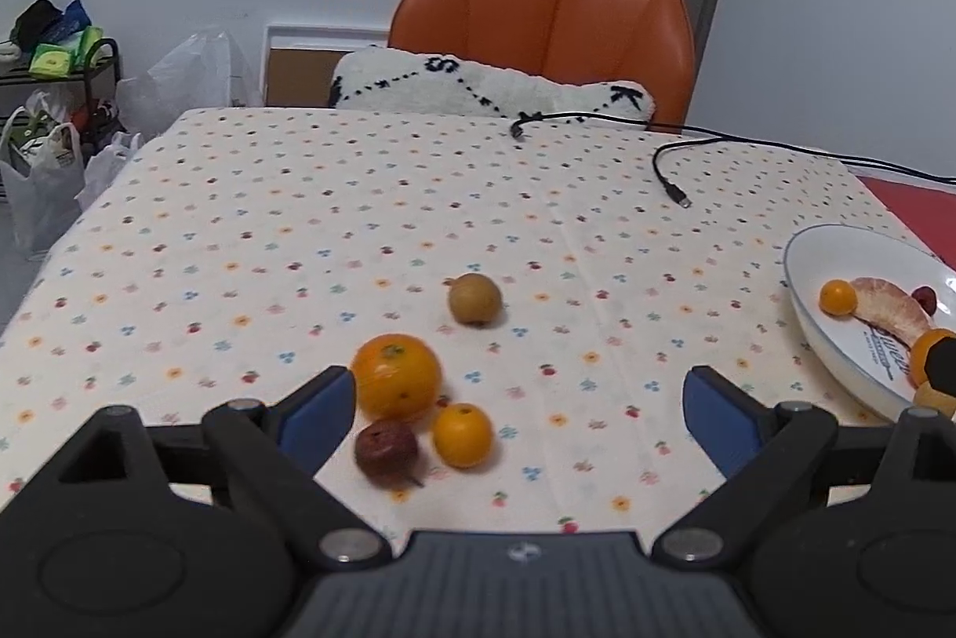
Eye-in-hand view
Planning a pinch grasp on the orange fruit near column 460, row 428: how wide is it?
2.4 centimeters
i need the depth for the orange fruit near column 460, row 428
21.9 centimeters
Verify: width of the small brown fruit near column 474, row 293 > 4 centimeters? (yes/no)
No
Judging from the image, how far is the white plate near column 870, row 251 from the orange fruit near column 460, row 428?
33.9 centimeters
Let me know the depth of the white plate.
38.7 centimeters
